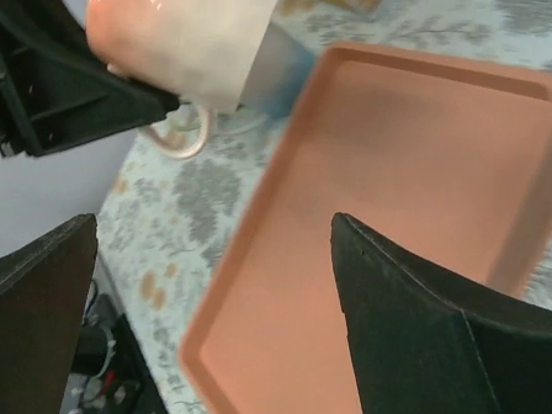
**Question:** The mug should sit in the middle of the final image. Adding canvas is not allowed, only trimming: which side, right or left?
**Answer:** Right.

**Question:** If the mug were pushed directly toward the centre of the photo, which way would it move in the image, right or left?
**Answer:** Right.

